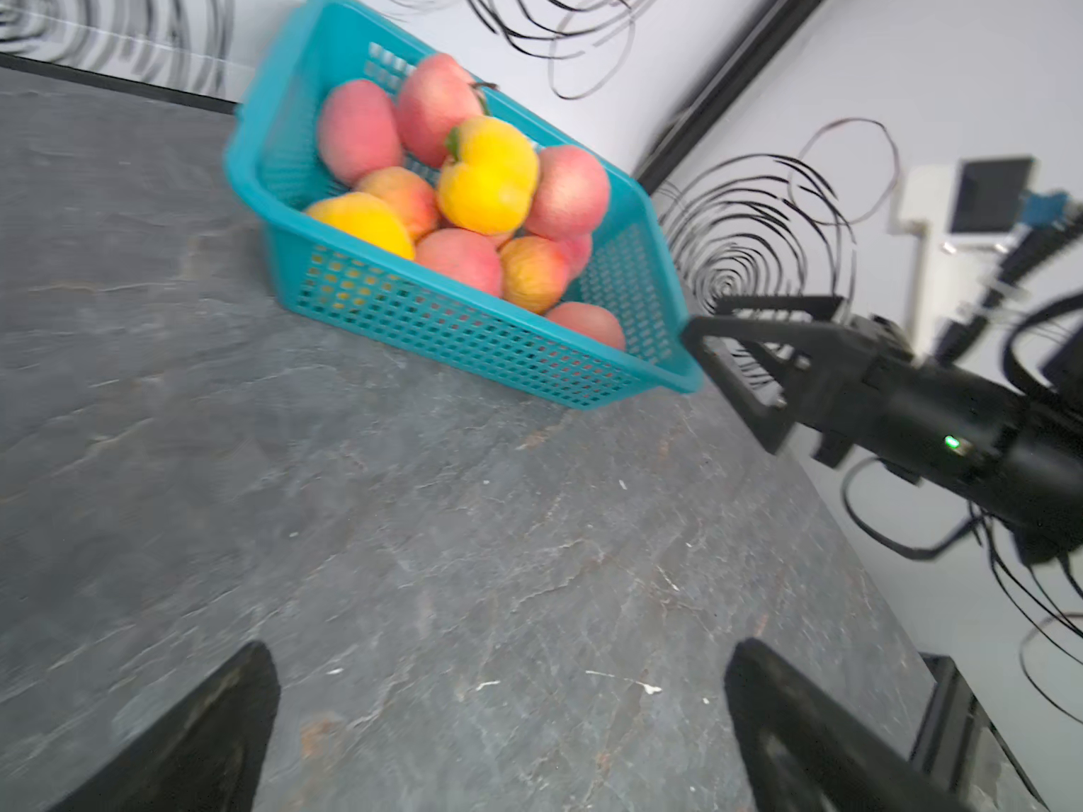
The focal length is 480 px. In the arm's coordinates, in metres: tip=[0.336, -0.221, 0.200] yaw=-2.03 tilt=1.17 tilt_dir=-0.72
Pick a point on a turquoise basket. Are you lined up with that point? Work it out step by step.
Turquoise basket: pixel (341, 282)
Where the gripper would land if lowered vertically: (293, 722)
Offset right in the picture: about -0.036 m (measured parallel to the ground, though from here the point appears right of the landing spot)
Offset up in the picture: about 0.212 m
Picture right, in the arm's axes = (cos(yaw), sin(yaw)) = (cos(-2.03), sin(-2.03)) = (-0.443, -0.896)
Picture up, in the arm's axes = (-sin(yaw), cos(yaw)) = (0.896, -0.443)
Move = offset right * picture right + offset up * picture up = -0.036 * (-0.443, -0.896) + 0.212 * (0.896, -0.443) = (0.206, -0.062) m
Goal = tip + move = (0.336, -0.221) + (0.206, -0.062) = (0.542, -0.283) m
Length of the move = sqrt(0.206^2 + (-0.062)^2) = 0.215 m
Lined up (within 0.02 m)? 0.215 >= 0.02, so no
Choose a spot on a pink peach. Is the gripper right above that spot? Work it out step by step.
Pink peach: pixel (355, 129)
Where the gripper would land if lowered vertically: (293, 722)
Offset right in the picture: about -0.056 m (measured parallel to the ground, though from here the point appears right of the landing spot)
Offset up in the picture: about 0.361 m
Picture right, in the arm's axes = (cos(yaw), sin(yaw)) = (cos(-2.03), sin(-2.03)) = (-0.443, -0.896)
Picture up, in the arm's axes = (-sin(yaw), cos(yaw)) = (0.896, -0.443)
Move = offset right * picture right + offset up * picture up = -0.056 * (-0.443, -0.896) + 0.361 * (0.896, -0.443) = (0.348, -0.110) m
Goal = tip + move = (0.336, -0.221) + (0.348, -0.110) = (0.684, -0.331) m
Length of the move = sqrt(0.348^2 + (-0.110)^2) = 0.365 m
Lined up (within 0.02 m)? 0.365 >= 0.02, so no
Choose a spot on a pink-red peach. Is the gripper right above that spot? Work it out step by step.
Pink-red peach: pixel (455, 253)
Where the gripper would land if lowered vertically: (293, 722)
Offset right in the picture: about 0.033 m
Offset up in the picture: about 0.271 m
Picture right, in the arm's axes = (cos(yaw), sin(yaw)) = (cos(-2.03), sin(-2.03)) = (-0.443, -0.896)
Picture up, in the arm's axes = (-sin(yaw), cos(yaw)) = (0.896, -0.443)
Move = offset right * picture right + offset up * picture up = 0.033 * (-0.443, -0.896) + 0.271 * (0.896, -0.443) = (0.228, -0.150) m
Goal = tip + move = (0.336, -0.221) + (0.228, -0.150) = (0.564, -0.371) m
Length of the move = sqrt(0.228^2 + (-0.150)^2) = 0.273 m
Lined up (within 0.02 m)? 0.273 >= 0.02, so no
